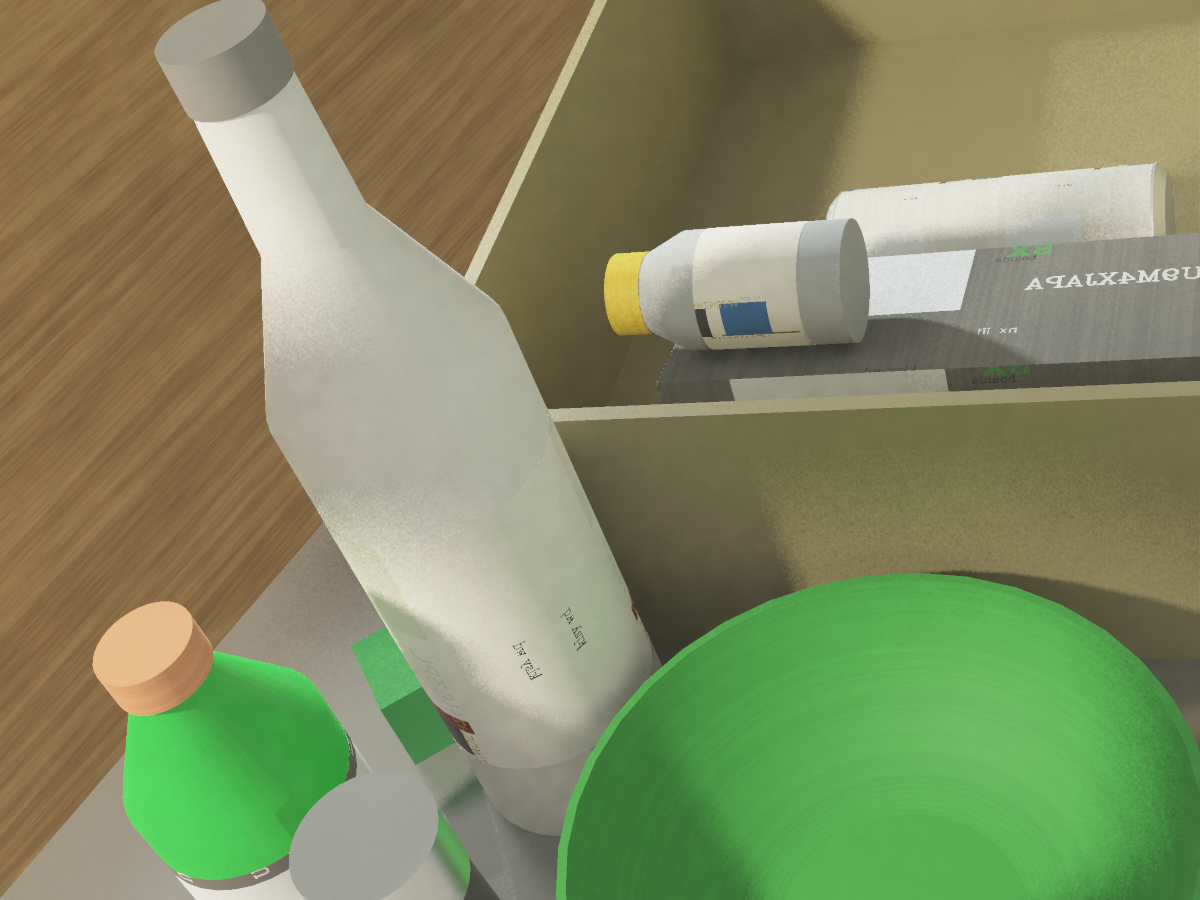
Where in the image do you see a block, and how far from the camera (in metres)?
(401, 696), 0.624 metres

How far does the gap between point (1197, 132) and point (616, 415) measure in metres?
0.350

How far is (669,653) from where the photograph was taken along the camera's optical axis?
646mm

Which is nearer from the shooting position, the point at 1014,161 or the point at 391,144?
the point at 1014,161

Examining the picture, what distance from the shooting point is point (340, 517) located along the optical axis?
1.653 feet

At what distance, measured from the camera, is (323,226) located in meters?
0.456

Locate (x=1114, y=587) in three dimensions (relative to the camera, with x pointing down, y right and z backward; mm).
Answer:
(44, 165, -559)

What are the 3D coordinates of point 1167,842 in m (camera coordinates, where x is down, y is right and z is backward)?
(0.111, 0.161, -0.492)

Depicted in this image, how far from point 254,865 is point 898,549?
22.8 centimetres

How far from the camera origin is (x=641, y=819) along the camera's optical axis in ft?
1.816

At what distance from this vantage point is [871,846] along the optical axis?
0.556 m

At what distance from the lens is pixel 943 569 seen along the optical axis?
0.574 metres

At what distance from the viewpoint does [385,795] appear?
0.330 m

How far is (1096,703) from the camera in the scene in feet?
1.734

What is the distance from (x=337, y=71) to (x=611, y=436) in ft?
1.625

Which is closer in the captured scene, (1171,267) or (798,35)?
(1171,267)

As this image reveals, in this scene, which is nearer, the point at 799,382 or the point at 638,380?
the point at 799,382

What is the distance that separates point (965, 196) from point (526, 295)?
18.0 centimetres
